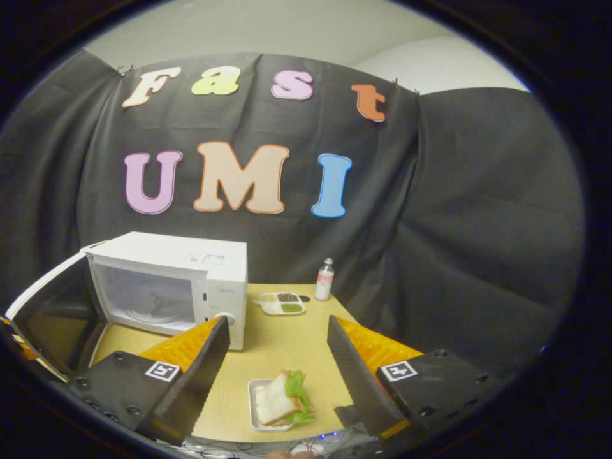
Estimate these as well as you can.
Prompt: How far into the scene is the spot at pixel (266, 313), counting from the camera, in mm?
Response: 619

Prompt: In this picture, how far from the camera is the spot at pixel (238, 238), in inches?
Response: 30.7

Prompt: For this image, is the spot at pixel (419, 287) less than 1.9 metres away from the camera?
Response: yes

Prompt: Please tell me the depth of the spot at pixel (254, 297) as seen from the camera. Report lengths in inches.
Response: 28.2

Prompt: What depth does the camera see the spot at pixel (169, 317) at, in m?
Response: 0.408

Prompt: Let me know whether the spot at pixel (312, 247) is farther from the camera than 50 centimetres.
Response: yes

